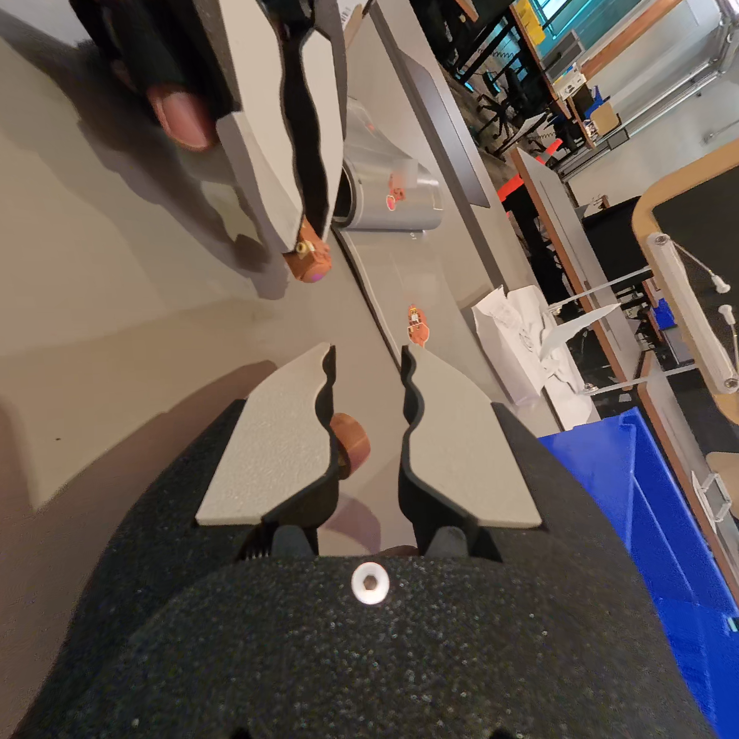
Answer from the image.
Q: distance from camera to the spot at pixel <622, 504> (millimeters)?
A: ~183 mm
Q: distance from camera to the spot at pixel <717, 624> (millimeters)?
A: ~273 mm
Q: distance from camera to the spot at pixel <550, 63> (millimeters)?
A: ~2946 mm
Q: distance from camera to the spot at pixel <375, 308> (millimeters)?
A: ~242 mm
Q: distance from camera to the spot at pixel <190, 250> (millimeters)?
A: ~167 mm
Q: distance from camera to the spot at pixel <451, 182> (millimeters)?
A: ~435 mm
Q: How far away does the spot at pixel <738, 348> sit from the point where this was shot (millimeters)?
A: ~370 mm
